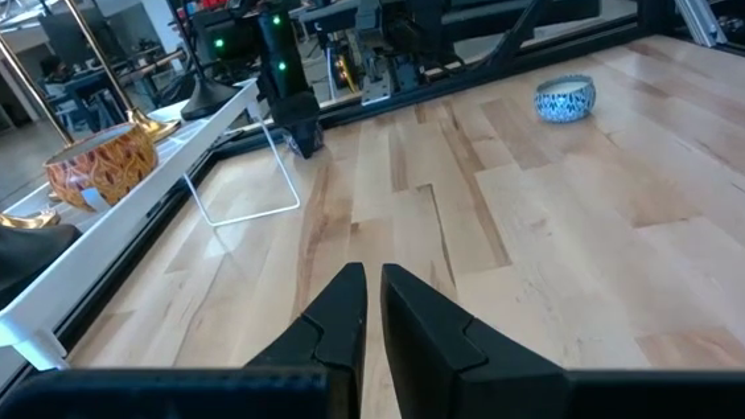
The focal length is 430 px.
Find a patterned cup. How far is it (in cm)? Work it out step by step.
Pixel: (99, 168)
Edges: (58, 195), (151, 143)
Span in the image = sqrt((151 - 58)^2 + (195 - 143)^2) = 107 px
Physical span: about 6.2 cm
Distance from the camera = focal length * physical span / span in the image = 430 * 6.2 / 107 = 24.9 cm
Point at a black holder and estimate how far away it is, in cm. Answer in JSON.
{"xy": [5, 255], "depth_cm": 19.1}
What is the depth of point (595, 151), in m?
0.430
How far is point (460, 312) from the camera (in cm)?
7.7
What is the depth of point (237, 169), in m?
0.727
